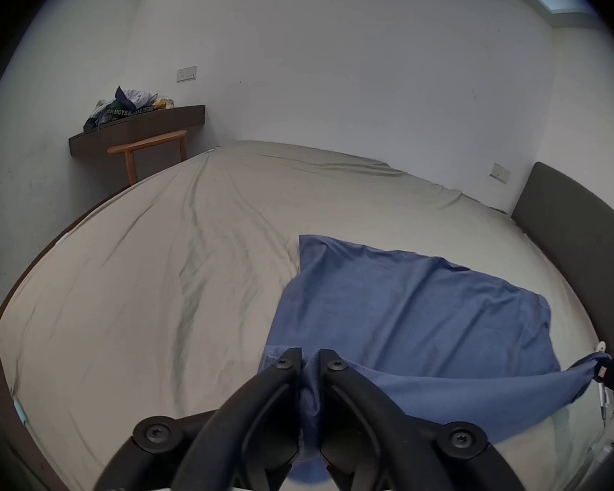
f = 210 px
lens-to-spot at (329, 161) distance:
37.2 inches
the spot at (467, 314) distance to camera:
11.7 inches
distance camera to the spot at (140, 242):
13.1 inches
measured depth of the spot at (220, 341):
8.7 inches
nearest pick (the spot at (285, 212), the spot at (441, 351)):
The spot at (441, 351)
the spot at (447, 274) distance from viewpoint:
15.0 inches
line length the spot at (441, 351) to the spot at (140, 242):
22.2 inches
